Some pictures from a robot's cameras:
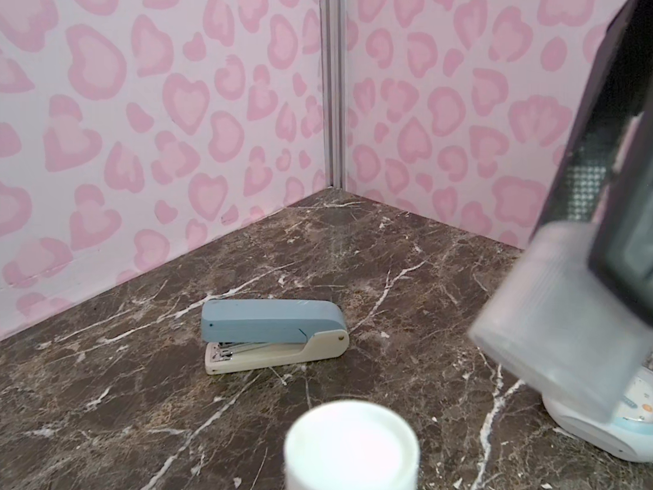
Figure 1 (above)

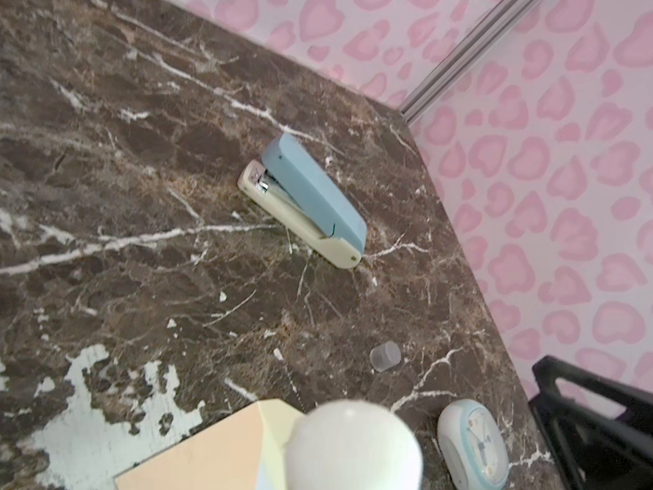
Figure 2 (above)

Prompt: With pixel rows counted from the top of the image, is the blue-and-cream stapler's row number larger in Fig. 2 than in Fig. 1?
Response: No

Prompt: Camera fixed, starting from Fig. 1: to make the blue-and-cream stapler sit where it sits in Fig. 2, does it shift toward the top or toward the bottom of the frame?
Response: Toward the top

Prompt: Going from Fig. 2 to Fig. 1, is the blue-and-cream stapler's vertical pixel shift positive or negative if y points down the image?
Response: Positive

